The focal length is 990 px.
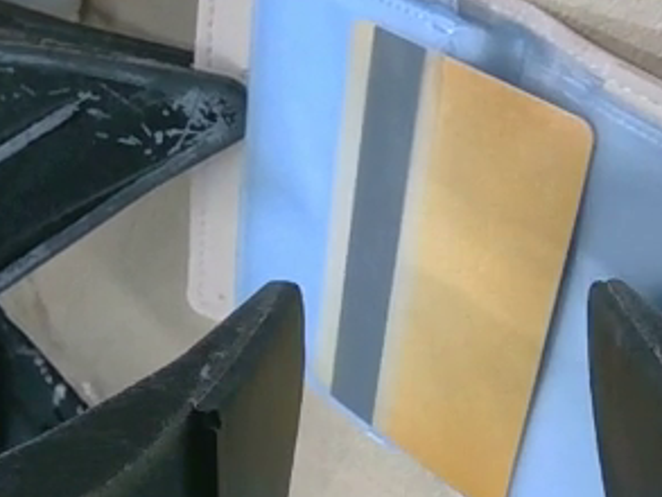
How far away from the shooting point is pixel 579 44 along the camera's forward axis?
155 millimetres

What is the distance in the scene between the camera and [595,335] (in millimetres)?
140

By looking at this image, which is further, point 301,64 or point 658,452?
point 301,64

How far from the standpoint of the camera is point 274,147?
21.1cm

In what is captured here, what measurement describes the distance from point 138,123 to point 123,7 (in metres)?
0.07

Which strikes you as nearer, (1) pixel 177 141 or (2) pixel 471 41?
(2) pixel 471 41

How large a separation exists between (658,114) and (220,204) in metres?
0.13

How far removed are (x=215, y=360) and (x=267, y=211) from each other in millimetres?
111

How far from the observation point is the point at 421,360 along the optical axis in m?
0.20

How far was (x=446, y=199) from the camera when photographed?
0.581ft

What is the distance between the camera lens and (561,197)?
0.16 meters

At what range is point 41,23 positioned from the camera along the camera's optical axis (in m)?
0.21

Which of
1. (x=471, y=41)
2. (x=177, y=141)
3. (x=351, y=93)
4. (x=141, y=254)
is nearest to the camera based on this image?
(x=471, y=41)

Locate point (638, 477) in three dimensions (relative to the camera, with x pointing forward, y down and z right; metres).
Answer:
(0.107, 0.025, 0.034)

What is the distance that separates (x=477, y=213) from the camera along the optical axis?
0.564 feet

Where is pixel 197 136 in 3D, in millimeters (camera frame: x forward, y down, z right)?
(213, -24, -28)

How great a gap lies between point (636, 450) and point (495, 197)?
6.8cm

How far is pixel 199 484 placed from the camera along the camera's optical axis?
0.298 ft

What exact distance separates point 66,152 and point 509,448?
0.357 feet

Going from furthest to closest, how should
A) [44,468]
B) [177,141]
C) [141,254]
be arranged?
[141,254]
[177,141]
[44,468]

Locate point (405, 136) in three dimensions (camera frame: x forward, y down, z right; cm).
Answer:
(18.0, -2.1, 1.4)

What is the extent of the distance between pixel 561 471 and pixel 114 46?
0.415 ft

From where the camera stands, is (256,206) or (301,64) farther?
(256,206)
